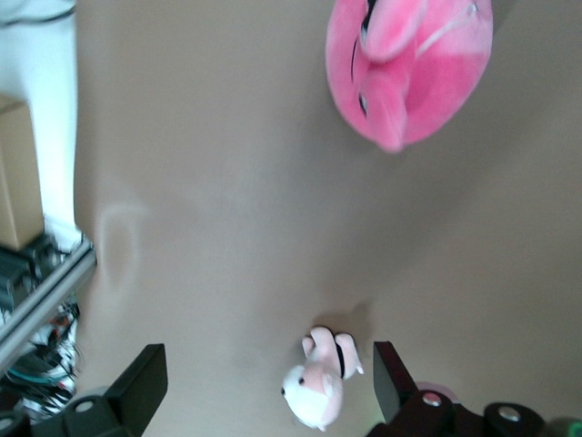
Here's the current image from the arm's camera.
Depth reading at the spot at x=108, y=287?

0.790 m

When you look at this photo, can you tell me which of the two, the spot at x=484, y=99 or the spot at x=170, y=116, is positioned farther away from the camera that took it?

The spot at x=170, y=116

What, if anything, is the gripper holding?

The gripper is not holding anything.

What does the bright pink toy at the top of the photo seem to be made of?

Soft, fuzzy plush fabric

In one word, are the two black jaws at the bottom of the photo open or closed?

Open

Could you figure out which of the pink toy at pixel x=409, y=68 and the spot at x=469, y=116 is farther away?

The spot at x=469, y=116

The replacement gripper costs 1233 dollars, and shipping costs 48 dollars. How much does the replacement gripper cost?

The replacement gripper costs 1233 dollars.

